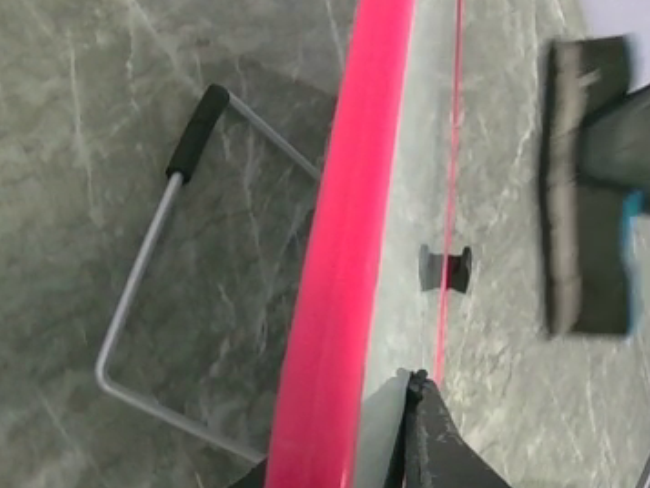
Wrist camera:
> Which is further off, pixel (629, 403) or pixel (6, 117)? Use a full sentence.
Out of pixel (629, 403) and pixel (6, 117), the one further from the camera is pixel (629, 403).
> Depth of pixel (22, 139) from the viewer? A rough figure will do. Use a full sentence.
Pixel (22, 139) lies at roughly 273 mm from the camera.
> How far into the scene is pixel (468, 292), counting from the camera? A rough figure will do. Use a full sentence.
In this image, the depth of pixel (468, 292) is roughly 454 mm.
> How far into the scene is pixel (527, 330), counting from the camera? A rough figure will do. Use a full sentence.
From the lens, pixel (527, 330) is about 499 mm away.
> the camera and pixel (290, 421) more than 30 mm apart?
Yes
> Estimate the distance that separates pixel (629, 403) and pixel (468, 292). A rough figure will do. Use a full sentence.
Measured point to point, pixel (629, 403) and pixel (468, 292) are 259 mm apart.
> What's the camera's distance to pixel (277, 359)? A rough figure will do. Use a full sentence.
Pixel (277, 359) lies at roughly 332 mm from the camera.
